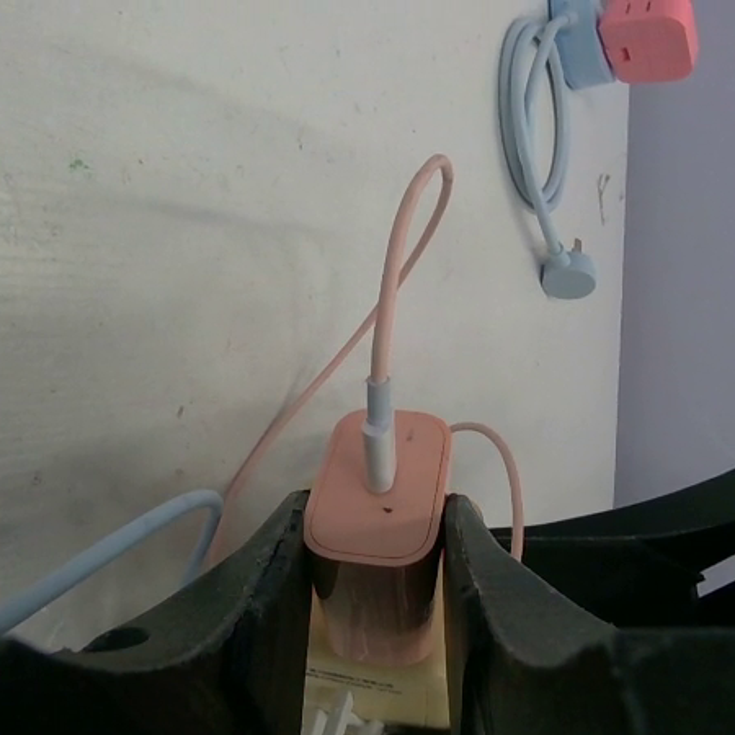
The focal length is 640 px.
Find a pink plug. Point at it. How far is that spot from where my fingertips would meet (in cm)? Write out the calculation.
Where the fingertips would meet: at (381, 502), depth ≈ 14.8 cm
Pink plug: at (647, 36), depth ≈ 41.3 cm
Ahead = object depth - fingertip depth = 41.3 - 14.8 = 26.5 cm
Right of the fingertips ≈ 15.9 cm
Down from the fingertips ≈ -26.1 cm
Straight-line distance = √(ahead² + right² + down²) = √(26.5² + 15.9² + (-26.1)²) = 40.5 cm
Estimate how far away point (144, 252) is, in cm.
17.3
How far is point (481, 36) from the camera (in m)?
0.341
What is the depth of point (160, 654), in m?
0.065
